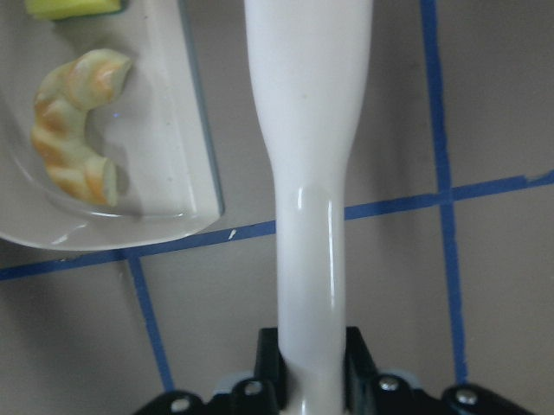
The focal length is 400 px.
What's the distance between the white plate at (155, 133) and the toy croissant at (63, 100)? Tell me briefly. Approximately 6.2 cm.
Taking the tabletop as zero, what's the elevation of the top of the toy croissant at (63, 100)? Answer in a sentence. It reaches 2.5 cm.
